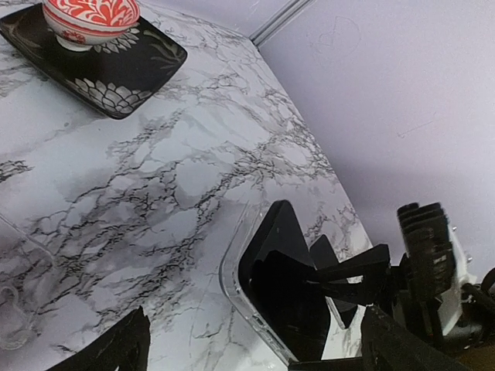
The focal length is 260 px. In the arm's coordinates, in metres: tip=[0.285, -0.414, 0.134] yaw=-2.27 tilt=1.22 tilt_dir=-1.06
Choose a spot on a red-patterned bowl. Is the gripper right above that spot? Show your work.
Red-patterned bowl: at (83, 23)
Spot straight below the gripper: (141, 333)
Offset right in the image ≈ -0.153 m
Offset up in the image ≈ 0.206 m
Image right, in the arm's axes = (cos(yaw), sin(yaw)) = (cos(-2.27), sin(-2.27)) = (-0.644, -0.765)
Image up, in the arm's axes = (-sin(yaw), cos(yaw)) = (0.765, -0.644)
Move = offset right * image right + offset up * image up = -0.153 * (-0.644, -0.765) + 0.206 * (0.765, -0.644) = (0.256, -0.016) m
New position = tip + move = (0.285, -0.414) + (0.256, -0.016) = (0.541, -0.430) m
Distance to move = sqrt(0.256^2 + (-0.016)^2) = 0.256 m
Lined up (within 0.02 m)? 0.256 >= 0.02, so no
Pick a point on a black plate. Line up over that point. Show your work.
Black plate: at (114, 76)
Spot straight below the gripper: (141, 333)
Offset right in the image ≈ -0.103 m
Offset up in the image ≈ 0.231 m
Image right, in the arm's axes = (cos(yaw), sin(yaw)) = (cos(-2.27), sin(-2.27)) = (-0.644, -0.765)
Image up, in the arm's axes = (-sin(yaw), cos(yaw)) = (0.765, -0.644)
Move = offset right * image right + offset up * image up = -0.103 * (-0.644, -0.765) + 0.231 * (0.765, -0.644) = (0.243, -0.070) m
New position = tip + move = (0.285, -0.414) + (0.243, -0.070) = (0.528, -0.484) m
Distance to move = sqrt(0.243^2 + (-0.070)^2) = 0.253 m
Already lined up (within 0.02 m)? 0.253 >= 0.02, so no
